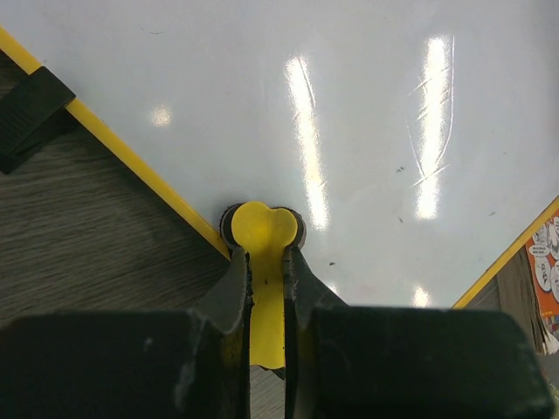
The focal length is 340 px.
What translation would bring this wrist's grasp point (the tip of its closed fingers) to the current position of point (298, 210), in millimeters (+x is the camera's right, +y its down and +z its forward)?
(11, -18, 8)

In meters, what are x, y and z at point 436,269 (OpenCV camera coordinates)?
(0.084, 0.031, 0.183)

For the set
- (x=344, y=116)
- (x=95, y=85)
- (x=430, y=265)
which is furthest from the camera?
(x=430, y=265)

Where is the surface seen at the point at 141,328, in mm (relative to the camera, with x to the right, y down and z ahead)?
(-13, 11, 33)

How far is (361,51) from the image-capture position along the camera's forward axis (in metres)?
0.154

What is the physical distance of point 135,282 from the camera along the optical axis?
16.0 cm

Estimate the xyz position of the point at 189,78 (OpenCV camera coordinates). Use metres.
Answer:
(-0.036, -0.053, 0.135)

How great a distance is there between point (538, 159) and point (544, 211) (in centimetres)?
3.2

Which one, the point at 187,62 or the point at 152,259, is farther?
the point at 152,259

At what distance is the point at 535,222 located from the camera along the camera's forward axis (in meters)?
0.197

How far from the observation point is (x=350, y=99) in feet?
0.513

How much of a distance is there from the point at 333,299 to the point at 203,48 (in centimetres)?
10.8

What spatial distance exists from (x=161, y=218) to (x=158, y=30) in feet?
0.280

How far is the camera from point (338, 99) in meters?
0.154

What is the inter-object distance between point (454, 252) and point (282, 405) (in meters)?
0.127

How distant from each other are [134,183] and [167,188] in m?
0.037

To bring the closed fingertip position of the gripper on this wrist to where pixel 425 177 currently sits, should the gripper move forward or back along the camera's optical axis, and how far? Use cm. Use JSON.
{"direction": "forward", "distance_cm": 2.5}

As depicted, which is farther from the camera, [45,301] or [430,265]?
[430,265]

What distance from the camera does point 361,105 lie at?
0.158 meters

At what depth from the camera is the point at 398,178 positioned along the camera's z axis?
0.556 feet

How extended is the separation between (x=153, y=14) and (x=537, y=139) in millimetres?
203

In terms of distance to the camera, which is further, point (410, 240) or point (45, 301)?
point (410, 240)

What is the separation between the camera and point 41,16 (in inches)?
4.71

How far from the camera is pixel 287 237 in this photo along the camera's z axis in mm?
137

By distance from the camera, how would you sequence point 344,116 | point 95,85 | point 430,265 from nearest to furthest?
point 95,85, point 344,116, point 430,265

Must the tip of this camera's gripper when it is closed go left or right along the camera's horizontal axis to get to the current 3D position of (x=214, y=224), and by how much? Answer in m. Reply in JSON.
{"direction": "left", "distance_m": 0.025}

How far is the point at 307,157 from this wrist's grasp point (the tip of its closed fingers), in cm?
4.6
